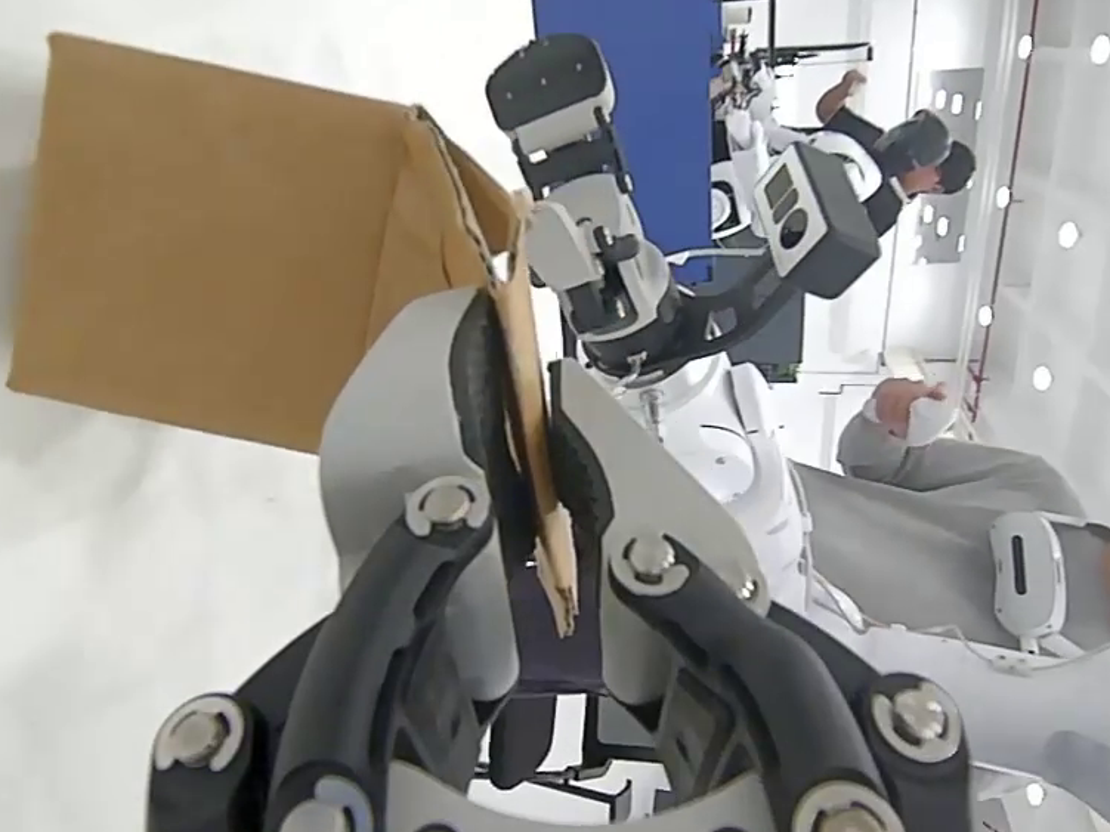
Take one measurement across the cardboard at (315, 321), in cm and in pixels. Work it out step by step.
True size ≈ 8.5 cm
Endpoints: (262, 440), (410, 108)
Size in pixels = √((410 − 262)² + (440 − 108)²) = 363 px
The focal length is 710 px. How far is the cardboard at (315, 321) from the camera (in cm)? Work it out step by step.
Distance from the camera = focal length × true size / size in pixels = 710 × 8.5 / 363 = 16.6 cm
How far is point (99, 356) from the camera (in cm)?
16.5
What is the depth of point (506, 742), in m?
1.407
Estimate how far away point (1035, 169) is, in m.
6.397
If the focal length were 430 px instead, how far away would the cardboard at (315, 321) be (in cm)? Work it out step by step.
Distance from the camera = focal length × true size / size in pixels = 430 × 8.5 / 363 = 10.1 cm
